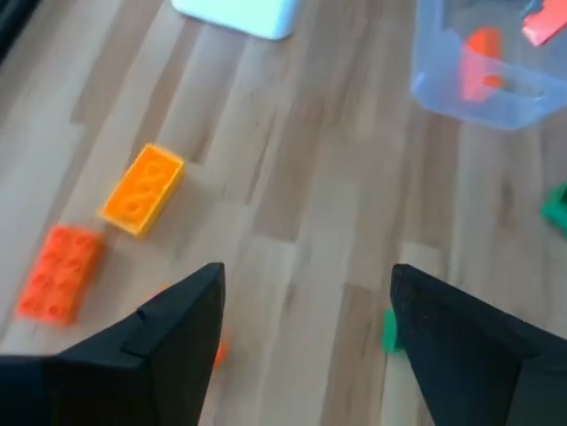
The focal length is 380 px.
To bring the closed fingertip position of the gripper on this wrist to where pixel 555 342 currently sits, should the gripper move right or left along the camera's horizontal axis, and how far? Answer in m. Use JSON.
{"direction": "right", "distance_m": 0.038}

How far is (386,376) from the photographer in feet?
0.939

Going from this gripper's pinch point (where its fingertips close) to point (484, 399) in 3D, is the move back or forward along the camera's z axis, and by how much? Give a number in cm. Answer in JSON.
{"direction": "back", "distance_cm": 4.0}

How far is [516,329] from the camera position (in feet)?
0.230

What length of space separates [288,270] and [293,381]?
0.265 feet

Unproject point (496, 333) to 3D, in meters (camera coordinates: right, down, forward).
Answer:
(0.038, 0.022, 0.068)

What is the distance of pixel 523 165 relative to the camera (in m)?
0.372

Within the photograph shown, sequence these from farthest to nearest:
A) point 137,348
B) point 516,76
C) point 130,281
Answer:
point 516,76
point 130,281
point 137,348

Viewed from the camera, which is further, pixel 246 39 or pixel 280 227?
pixel 246 39

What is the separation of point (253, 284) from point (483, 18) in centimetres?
38.8

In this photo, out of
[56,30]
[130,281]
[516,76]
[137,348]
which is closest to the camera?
[137,348]

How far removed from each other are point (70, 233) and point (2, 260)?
56 mm

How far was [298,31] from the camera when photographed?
1.242 feet

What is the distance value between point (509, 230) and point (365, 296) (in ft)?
0.507

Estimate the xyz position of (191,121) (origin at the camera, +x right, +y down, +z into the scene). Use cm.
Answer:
(-7.8, -7.8, 32.7)

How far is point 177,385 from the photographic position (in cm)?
6.6

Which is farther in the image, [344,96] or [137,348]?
[344,96]

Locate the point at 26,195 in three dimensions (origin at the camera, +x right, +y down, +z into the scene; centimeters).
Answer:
(-19.3, -1.3, 28.3)

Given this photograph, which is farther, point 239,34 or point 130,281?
point 239,34

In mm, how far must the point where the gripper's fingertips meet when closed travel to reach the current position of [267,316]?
187

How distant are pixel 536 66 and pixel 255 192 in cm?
32.7

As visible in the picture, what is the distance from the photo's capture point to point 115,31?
0.343 m

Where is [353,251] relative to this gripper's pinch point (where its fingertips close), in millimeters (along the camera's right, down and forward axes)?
(48, 11, 204)

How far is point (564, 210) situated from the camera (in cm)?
33.9

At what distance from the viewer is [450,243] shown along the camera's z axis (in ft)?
1.087

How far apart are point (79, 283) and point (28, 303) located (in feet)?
0.104

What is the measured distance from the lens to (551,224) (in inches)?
13.98
